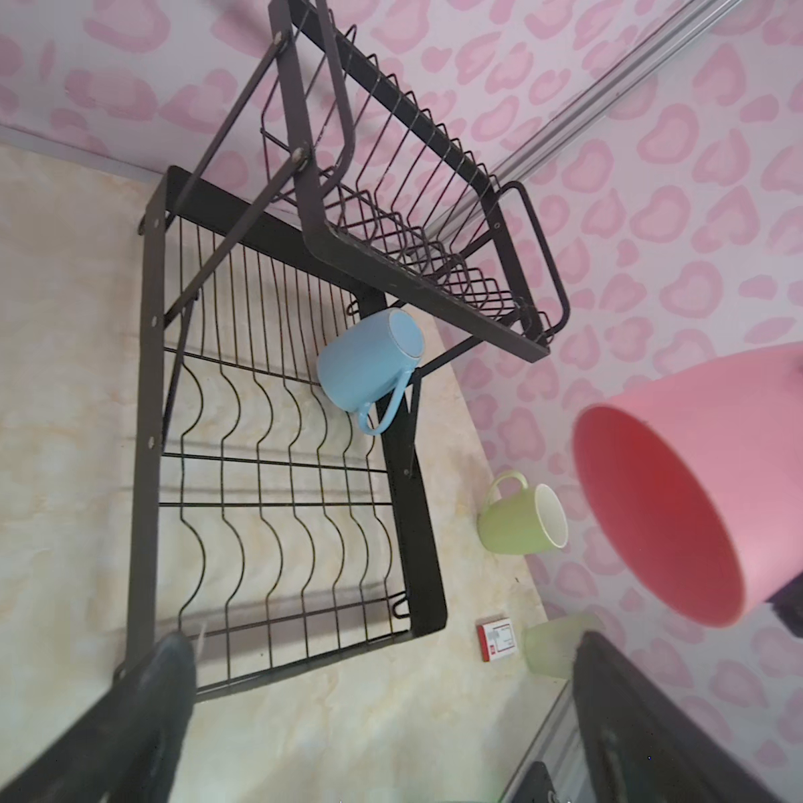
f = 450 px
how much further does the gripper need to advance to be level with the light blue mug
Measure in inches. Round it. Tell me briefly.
That'd be 15 inches.
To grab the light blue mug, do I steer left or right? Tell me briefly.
Left.
